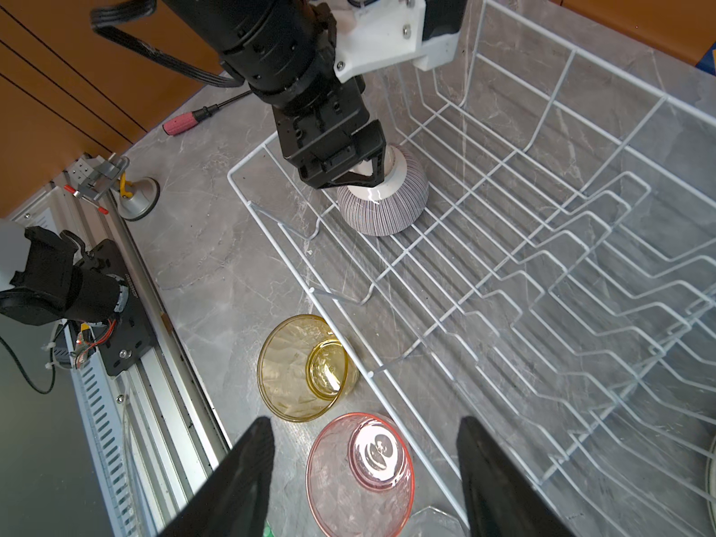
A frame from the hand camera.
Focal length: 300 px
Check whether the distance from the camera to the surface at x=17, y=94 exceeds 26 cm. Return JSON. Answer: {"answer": true}
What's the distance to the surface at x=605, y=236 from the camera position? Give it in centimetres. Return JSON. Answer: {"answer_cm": 32}
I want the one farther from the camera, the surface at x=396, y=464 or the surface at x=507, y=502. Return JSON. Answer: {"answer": "surface at x=396, y=464"}
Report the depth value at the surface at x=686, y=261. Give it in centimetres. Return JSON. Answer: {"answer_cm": 29}
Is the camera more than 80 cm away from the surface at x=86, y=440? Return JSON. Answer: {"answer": false}
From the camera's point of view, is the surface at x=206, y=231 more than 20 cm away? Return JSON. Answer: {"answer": true}
